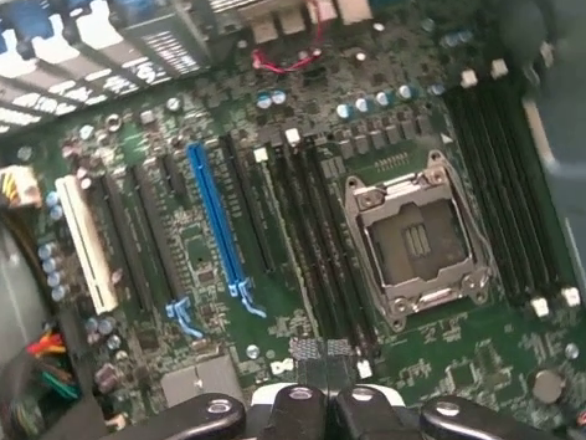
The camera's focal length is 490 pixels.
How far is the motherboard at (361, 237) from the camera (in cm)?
30.9
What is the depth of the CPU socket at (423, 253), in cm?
31.0
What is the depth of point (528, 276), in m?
0.309
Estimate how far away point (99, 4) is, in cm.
20.2
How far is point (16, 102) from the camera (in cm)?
25.6
